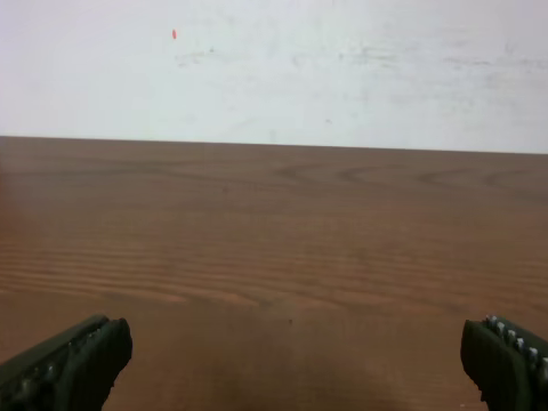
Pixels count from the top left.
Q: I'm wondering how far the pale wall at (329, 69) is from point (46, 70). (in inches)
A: around 17.1 inches
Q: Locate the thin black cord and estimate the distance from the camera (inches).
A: not in this picture
